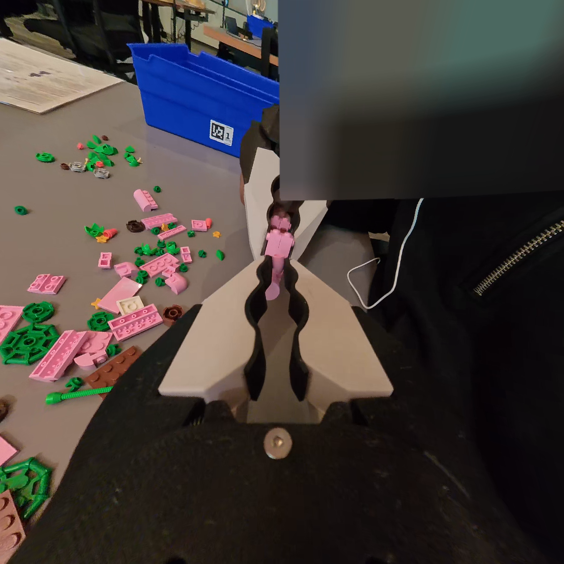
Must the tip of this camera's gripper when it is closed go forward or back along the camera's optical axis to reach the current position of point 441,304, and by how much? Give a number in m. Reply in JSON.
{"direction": "forward", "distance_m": 0.064}

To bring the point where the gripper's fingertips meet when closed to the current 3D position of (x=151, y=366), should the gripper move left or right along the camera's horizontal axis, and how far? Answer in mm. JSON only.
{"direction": "left", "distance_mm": 39}

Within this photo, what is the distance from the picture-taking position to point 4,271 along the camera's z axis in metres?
0.183

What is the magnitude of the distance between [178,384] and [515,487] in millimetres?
218

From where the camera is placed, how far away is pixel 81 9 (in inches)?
63.80

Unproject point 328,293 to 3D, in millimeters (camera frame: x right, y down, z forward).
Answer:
(20, 5, 102)

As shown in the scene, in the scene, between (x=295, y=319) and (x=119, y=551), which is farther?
(x=295, y=319)

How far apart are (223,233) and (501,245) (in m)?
0.262

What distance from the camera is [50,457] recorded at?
0.126 metres

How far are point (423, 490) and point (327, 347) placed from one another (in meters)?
0.039

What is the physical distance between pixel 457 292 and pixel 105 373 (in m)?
0.278

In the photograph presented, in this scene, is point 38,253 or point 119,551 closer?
point 119,551

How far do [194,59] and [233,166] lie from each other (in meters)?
0.291

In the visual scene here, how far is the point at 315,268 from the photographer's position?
0.299 m

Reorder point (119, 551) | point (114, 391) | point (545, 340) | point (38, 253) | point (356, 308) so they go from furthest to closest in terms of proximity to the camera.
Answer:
1. point (38, 253)
2. point (545, 340)
3. point (356, 308)
4. point (114, 391)
5. point (119, 551)

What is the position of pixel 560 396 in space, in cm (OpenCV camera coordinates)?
(16.0, 6.6, 13.6)

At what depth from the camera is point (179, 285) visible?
0.213m

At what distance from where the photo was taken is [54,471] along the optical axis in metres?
0.124

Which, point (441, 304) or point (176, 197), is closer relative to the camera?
point (441, 304)

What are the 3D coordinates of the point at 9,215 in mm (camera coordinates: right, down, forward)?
(-249, -60, 216)

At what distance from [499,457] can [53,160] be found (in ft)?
1.681

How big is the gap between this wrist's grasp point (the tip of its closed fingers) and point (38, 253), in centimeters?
21.3

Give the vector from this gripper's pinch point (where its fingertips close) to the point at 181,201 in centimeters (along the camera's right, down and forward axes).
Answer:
(-13.1, -9.1, 15.5)

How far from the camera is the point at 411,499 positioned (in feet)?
0.140

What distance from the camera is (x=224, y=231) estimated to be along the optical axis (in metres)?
0.294

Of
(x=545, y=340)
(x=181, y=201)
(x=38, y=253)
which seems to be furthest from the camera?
(x=181, y=201)

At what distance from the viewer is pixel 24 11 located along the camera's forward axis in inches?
64.74
